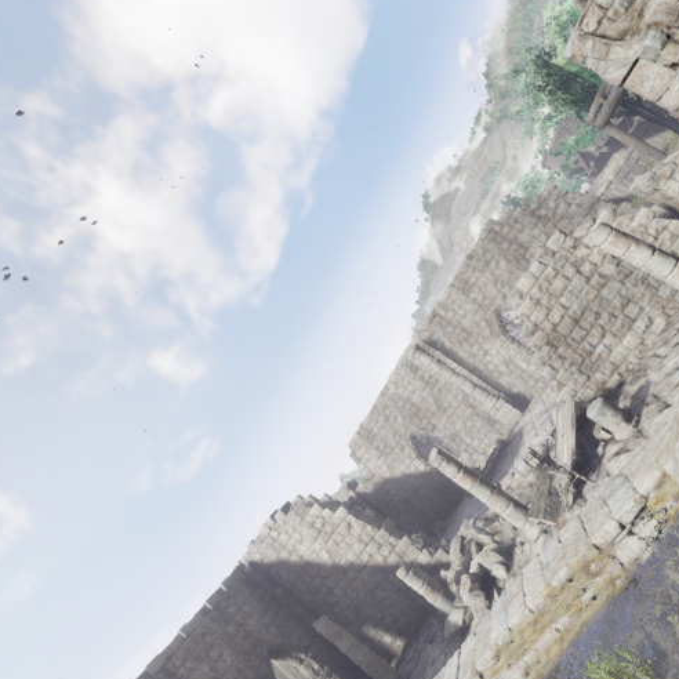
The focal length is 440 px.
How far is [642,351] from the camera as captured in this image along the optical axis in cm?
1261

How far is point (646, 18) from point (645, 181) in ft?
19.4

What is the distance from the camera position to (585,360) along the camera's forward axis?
43.0 ft

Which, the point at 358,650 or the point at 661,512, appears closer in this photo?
the point at 661,512

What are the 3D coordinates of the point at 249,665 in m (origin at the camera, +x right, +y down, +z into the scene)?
(-3.01, 11.05, 14.20)

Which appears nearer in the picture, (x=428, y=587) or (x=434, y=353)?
(x=428, y=587)

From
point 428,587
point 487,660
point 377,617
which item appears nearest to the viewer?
point 487,660

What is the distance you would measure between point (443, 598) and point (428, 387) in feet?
43.7

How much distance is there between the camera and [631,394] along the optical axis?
11565 mm

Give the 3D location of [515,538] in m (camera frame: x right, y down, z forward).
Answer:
(5.14, 5.83, 12.37)

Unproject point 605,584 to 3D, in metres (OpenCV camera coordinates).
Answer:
(4.93, 4.56, 7.80)

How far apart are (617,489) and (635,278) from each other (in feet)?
22.6

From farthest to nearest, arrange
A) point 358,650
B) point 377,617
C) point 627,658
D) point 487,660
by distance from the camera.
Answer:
point 377,617
point 358,650
point 487,660
point 627,658

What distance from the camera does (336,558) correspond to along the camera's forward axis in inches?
645

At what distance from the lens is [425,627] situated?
14.9 metres

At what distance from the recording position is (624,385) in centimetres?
1235

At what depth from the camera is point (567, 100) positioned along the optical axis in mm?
27211

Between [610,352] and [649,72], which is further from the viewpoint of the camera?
[610,352]

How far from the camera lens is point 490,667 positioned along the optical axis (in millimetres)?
8891

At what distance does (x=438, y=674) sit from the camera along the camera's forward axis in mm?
10479

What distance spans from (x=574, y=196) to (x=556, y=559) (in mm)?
16423

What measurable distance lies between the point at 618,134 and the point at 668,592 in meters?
21.2

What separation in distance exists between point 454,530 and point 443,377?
7806 mm
